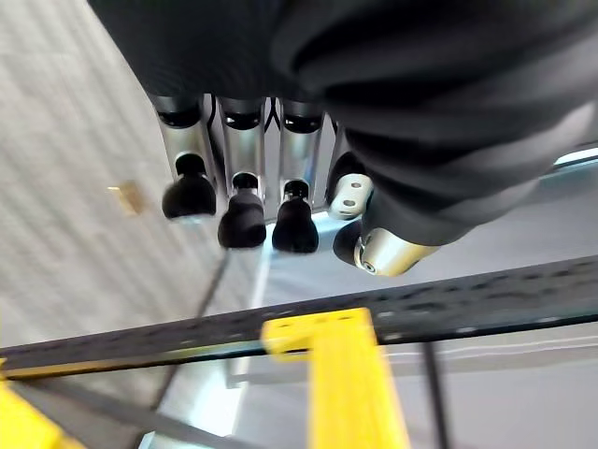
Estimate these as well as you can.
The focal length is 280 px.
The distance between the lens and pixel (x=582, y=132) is 52 mm.
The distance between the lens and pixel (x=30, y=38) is 781 mm.
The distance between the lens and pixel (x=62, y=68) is 870 mm.
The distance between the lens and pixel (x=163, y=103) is 89 mm.
